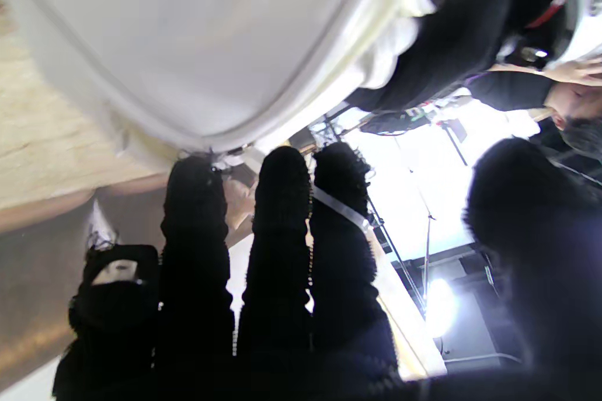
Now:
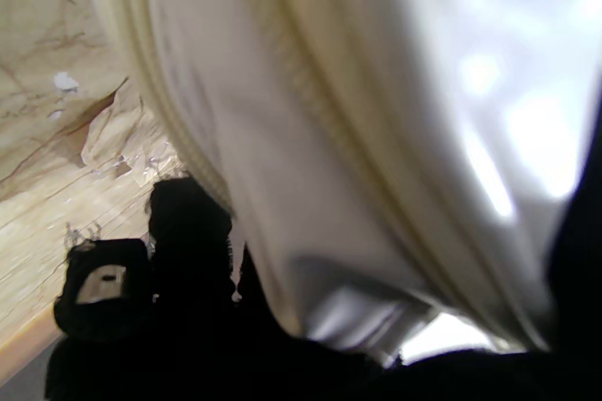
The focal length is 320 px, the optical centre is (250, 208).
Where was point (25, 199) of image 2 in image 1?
out of view
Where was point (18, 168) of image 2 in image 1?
out of view
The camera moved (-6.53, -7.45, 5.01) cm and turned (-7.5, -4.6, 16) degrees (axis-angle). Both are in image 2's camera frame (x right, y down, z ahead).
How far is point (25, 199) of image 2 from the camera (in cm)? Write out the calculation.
In image 1: out of view, so can't triangulate
Depth by eye ≈ 15.2 cm
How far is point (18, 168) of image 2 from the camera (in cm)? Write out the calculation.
In image 1: out of view, so can't triangulate
Depth by eye ≈ 12.9 cm
